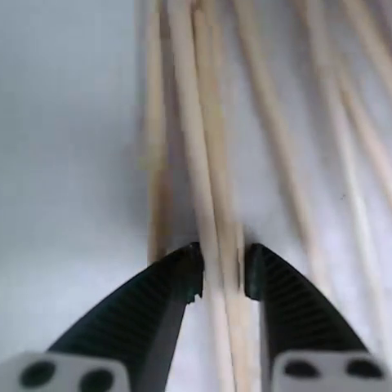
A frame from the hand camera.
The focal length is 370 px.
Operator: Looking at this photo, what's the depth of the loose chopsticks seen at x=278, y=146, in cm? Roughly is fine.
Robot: 14 cm.
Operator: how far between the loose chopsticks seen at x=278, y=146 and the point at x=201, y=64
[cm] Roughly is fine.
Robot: 4 cm.
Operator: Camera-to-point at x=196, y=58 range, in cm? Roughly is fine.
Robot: 13 cm.
